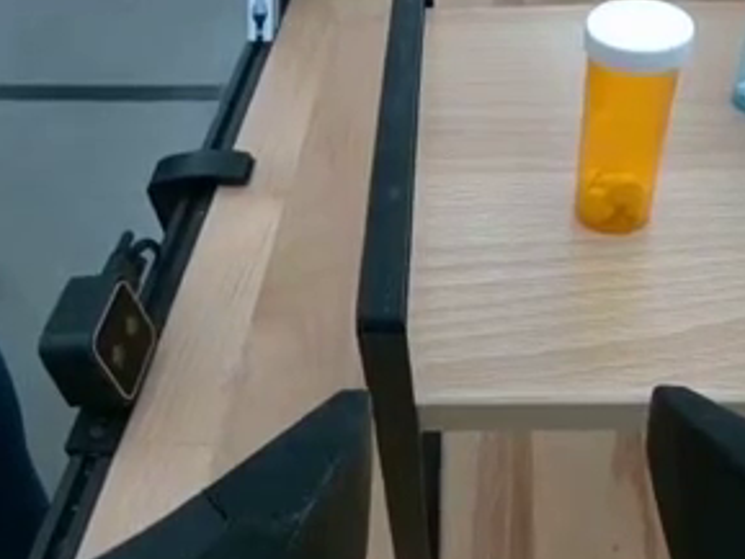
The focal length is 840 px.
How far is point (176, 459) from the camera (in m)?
0.361
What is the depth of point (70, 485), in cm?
35.6
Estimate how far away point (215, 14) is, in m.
2.301
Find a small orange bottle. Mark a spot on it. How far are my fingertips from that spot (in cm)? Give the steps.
Where the fingertips would meet: at (511, 418), depth ≈ 10.9 cm
Small orange bottle: at (640, 29), depth ≈ 20.5 cm
Forward = object depth - fingertip depth = 20.5 - 10.9 = 9.6 cm
Right of the fingertips ≈ 4.1 cm
Down from the fingertips ≈ -7.9 cm
Straight-line distance = sqrt(forward^2 + right^2 + down^2) = sqrt(9.6^2 + 4.1^2 + (-7.9)^2) = 13.1 cm
